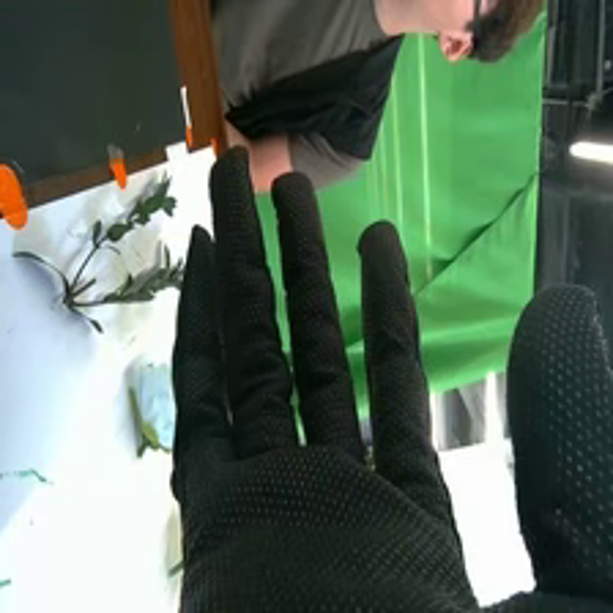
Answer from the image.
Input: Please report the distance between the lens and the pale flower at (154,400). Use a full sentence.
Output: The pale flower at (154,400) has a depth from the camera of 21.3 cm.
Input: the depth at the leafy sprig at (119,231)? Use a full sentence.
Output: From the look of it, the leafy sprig at (119,231) is 22.4 cm from the camera.
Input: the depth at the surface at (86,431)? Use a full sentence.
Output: The z-distance from the camera to the surface at (86,431) is 18.4 cm.
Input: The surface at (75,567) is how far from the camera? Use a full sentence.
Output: The camera is separated from the surface at (75,567) by 17.0 cm.
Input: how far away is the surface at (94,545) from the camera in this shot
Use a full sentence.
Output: The range from the camera to the surface at (94,545) is 18.2 cm.
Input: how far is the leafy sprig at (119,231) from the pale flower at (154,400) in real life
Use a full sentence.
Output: The estimated distance from the leafy sprig at (119,231) to the pale flower at (154,400) is 7.6 cm.
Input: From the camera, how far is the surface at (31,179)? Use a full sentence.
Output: From the lens, the surface at (31,179) is about 16.4 cm away.
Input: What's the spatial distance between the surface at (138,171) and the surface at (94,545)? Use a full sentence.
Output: Going straight from the surface at (138,171) to the surface at (94,545) covers 15.9 cm.
